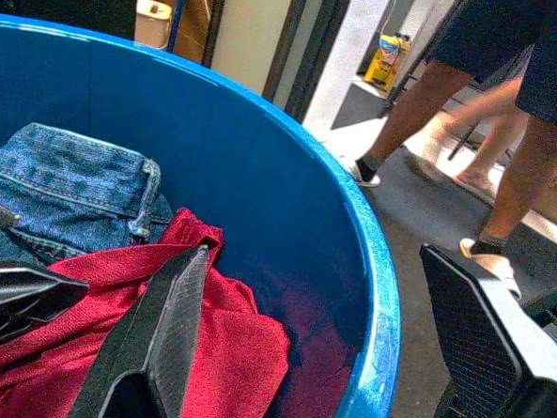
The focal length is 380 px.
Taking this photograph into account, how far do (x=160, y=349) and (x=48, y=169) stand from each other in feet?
0.749

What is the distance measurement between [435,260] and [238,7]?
3.469 ft

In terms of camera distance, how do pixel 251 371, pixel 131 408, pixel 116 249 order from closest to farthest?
pixel 131 408
pixel 251 371
pixel 116 249

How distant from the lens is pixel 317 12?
92.8 cm

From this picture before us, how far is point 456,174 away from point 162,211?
166.7cm

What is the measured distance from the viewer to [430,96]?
1049mm

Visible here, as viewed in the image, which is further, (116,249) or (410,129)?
(410,129)

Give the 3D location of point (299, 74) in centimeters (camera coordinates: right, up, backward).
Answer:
(5.5, 36.1, -101.6)

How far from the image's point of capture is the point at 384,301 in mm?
145

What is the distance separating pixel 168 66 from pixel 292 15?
2.303 ft

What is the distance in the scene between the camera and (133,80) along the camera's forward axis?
0.885 ft

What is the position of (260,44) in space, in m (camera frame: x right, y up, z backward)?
(-0.046, 0.421, -0.965)

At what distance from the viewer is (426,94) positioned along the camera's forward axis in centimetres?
105.3

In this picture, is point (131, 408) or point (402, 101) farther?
point (402, 101)

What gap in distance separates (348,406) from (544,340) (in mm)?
54

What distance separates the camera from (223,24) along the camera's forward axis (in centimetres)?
104.7

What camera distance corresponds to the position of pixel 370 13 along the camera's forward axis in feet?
3.430

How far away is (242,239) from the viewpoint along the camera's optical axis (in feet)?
0.929

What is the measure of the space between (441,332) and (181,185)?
24.2 centimetres

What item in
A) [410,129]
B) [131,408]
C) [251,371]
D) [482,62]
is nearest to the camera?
[131,408]

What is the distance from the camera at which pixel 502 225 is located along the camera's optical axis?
1.090 m

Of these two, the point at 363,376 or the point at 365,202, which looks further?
the point at 365,202

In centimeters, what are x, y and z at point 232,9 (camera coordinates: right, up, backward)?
(-12.4, 53.6, -101.1)
